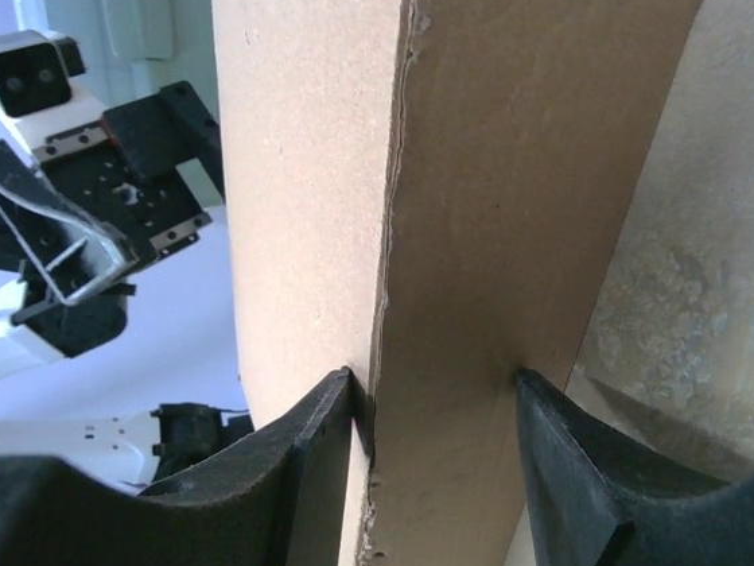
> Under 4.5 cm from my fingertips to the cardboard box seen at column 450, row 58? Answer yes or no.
no
